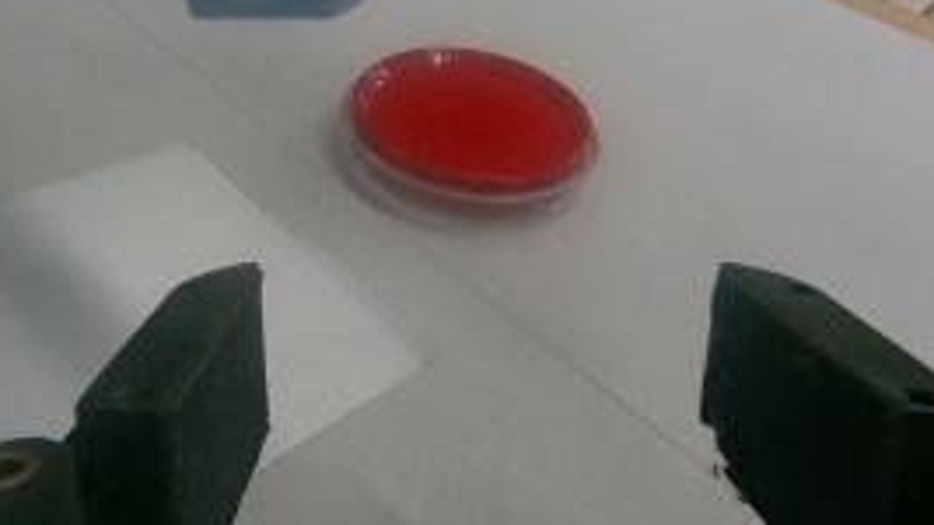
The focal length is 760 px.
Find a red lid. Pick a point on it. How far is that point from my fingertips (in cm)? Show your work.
Where the fingertips would meet: at (478, 333), depth ~ 11.2 cm
Red lid: at (463, 117), depth ~ 23.4 cm
Ahead = object depth - fingertip depth = 23.4 - 11.2 = 12.2 cm
Right of the fingertips ~ 0.5 cm
Down from the fingertips ~ -5.8 cm
Distance = sqrt(ahead**2 + right**2 + down**2) = sqrt(12.2**2 + 0.5**2 + (-5.8)**2) = 13.5 cm
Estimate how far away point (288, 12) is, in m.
0.110
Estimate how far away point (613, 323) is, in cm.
19.6
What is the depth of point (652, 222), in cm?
23.0
